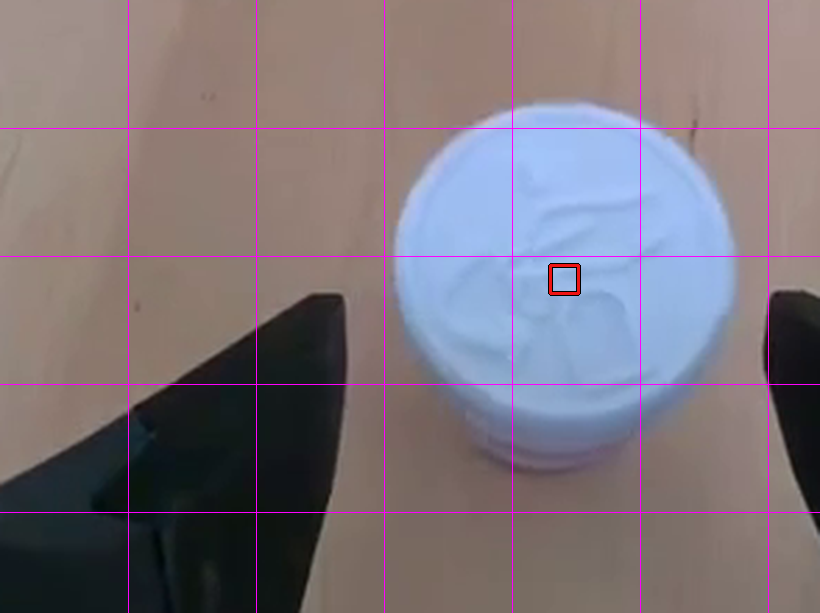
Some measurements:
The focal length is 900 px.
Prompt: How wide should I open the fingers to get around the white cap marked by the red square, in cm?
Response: My estimate is 3.8 cm.

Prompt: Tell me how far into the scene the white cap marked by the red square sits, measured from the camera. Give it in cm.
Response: I'd estimate 9.6 cm.

